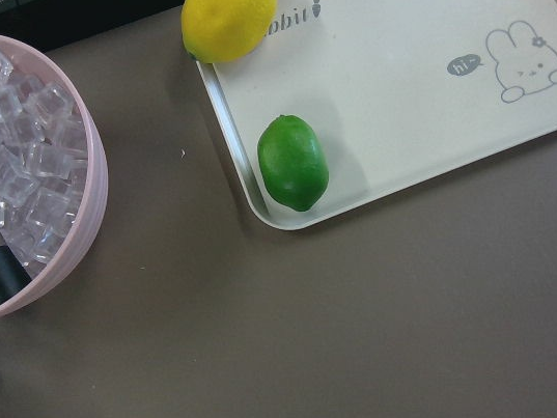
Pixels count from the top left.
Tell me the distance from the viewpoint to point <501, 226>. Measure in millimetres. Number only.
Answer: 366
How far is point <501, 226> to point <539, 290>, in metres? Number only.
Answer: 0.054
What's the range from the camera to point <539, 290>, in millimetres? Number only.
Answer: 354
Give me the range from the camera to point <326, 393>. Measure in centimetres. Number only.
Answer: 34.9
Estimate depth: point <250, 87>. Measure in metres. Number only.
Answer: 0.404
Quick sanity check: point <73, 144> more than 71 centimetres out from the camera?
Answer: No
